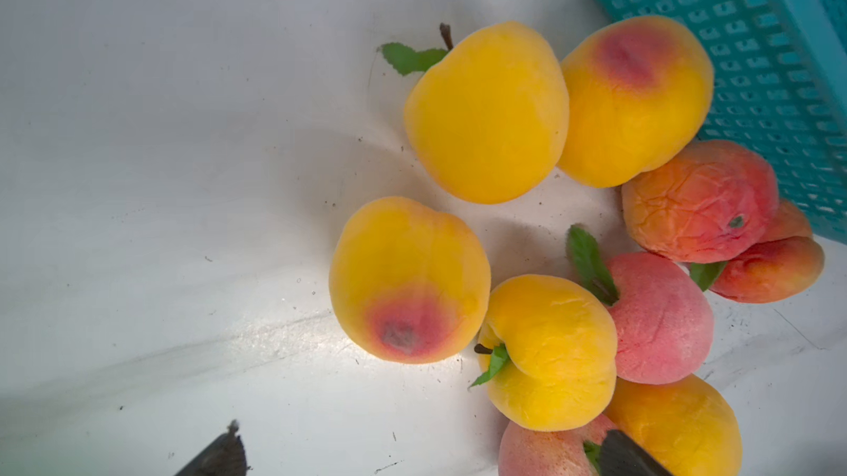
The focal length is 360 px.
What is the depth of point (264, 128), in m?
0.18
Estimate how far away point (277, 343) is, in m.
0.20
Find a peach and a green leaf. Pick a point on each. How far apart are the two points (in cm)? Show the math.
Peach: pixel (697, 206), depth ≈ 18.5 cm
Green leaf: pixel (581, 244), depth ≈ 23.4 cm
Offset across the image ≈ 4.1 cm
Depth offset = 23.4 - 18.5 = 4.9 cm
Total distance = sqrt(offset across the image^2 + depth offset^2) = sqrt(4.1^2 + 4.9^2) = 6.4 cm
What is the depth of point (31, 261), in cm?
16.4
